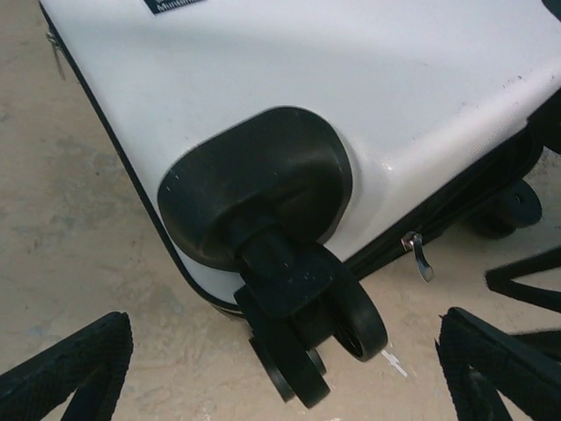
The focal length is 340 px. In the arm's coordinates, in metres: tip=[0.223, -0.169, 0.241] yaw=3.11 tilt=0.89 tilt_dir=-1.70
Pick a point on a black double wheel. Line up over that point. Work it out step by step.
Black double wheel: pixel (308, 337)
Where the gripper would land: (275, 336)
Error right in the picture ≈ 0.014 m
Error up in the picture ≈ 0.000 m
Picture right, in the arm's axes = (cos(yaw), sin(yaw)) = (cos(3.11), sin(3.11)) = (-1.000, 0.032)
Picture up, in the arm's axes = (-sin(yaw), cos(yaw)) = (-0.032, -1.000)
Move = error right × picture right + error up × picture up = 0.014 × (-1.000, 0.032) + 0.000 × (-0.032, -1.000) = (-0.014, 0.000) m
New position = tip + move = (0.223, -0.169) + (-0.014, 0.000) = (0.209, -0.169) m
Length of the move = √((-0.014)² + 0.000²) = 0.014 m
Lined up to begin with (within 0.02 m)? 0.014 < 0.02, so yes
